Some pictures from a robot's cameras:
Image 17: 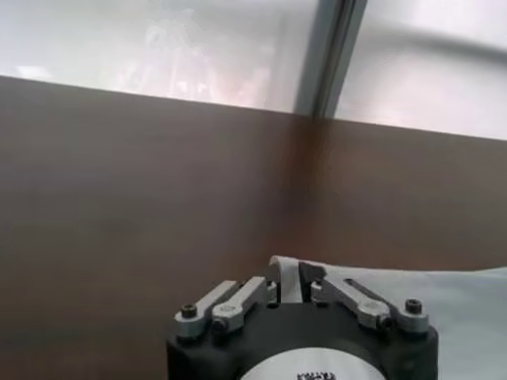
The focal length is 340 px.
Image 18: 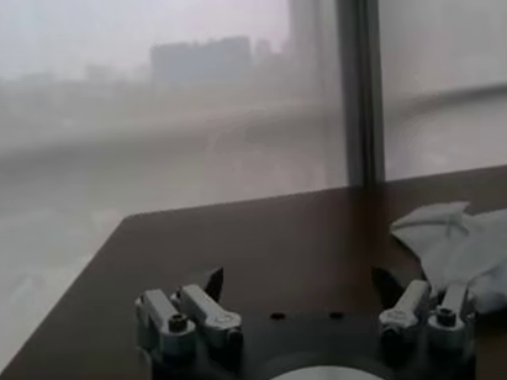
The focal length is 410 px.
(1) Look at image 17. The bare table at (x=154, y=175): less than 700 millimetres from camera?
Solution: yep
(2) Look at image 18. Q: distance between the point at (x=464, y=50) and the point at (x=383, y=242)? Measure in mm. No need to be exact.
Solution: 490
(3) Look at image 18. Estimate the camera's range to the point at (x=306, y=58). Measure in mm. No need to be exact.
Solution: 781
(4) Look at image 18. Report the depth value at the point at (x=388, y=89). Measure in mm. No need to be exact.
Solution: 791
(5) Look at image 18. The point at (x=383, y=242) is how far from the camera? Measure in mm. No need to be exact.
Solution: 548
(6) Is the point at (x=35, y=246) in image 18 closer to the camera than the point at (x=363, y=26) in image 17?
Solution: nope
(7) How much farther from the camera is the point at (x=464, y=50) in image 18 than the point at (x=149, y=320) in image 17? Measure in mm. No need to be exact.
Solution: 554
